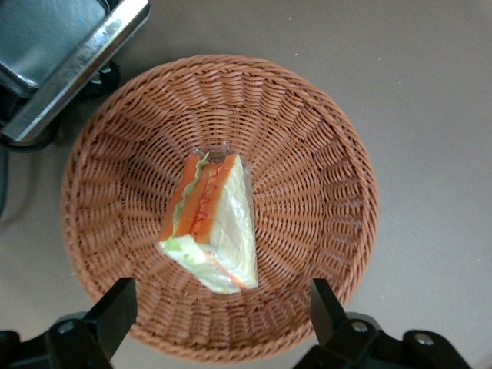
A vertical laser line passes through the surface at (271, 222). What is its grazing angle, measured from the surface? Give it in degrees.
88°.
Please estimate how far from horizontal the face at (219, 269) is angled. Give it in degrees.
51°.
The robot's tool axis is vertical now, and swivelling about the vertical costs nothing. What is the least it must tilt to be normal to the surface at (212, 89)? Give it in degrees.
64°.
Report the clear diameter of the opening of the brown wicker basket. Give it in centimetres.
27.3 centimetres.
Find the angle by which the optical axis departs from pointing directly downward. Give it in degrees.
8°.
